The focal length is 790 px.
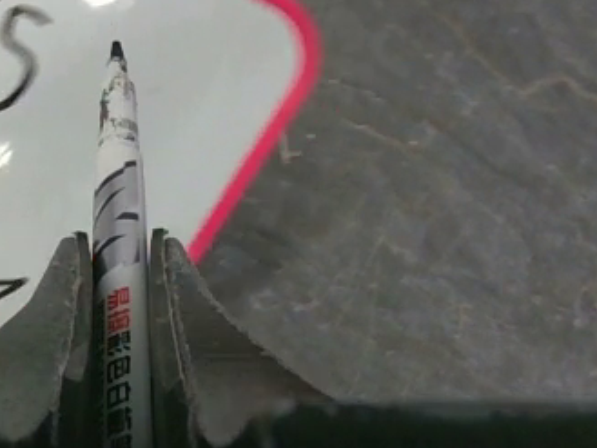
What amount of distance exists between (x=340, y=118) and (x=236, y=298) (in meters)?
0.129

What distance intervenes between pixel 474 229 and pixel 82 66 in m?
0.328

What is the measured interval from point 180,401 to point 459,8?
1.652ft

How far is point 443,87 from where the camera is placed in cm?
52.8

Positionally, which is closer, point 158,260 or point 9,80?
point 158,260

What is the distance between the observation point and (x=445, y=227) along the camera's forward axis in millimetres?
518

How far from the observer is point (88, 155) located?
0.277 m

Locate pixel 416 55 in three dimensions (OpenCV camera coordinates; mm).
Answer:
(73, -109, 522)

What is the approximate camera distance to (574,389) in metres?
0.546

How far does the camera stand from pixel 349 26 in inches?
19.88

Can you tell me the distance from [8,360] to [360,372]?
0.414 m

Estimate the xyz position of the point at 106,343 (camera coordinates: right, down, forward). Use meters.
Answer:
(-0.024, 0.015, 0.098)

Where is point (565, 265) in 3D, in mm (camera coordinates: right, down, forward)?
(166, 25, 552)

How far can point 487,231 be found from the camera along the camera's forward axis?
1.741ft

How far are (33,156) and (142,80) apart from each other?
5.1cm

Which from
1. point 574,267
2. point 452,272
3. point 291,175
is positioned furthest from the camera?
point 574,267

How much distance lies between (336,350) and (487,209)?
0.452ft

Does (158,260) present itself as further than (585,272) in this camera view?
No

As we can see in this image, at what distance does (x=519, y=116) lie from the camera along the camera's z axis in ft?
1.802

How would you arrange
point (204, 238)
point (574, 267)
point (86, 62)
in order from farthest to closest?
point (574, 267), point (204, 238), point (86, 62)

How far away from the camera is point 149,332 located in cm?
10.0

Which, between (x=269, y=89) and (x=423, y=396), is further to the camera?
(x=423, y=396)

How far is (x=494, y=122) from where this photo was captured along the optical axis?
541 mm
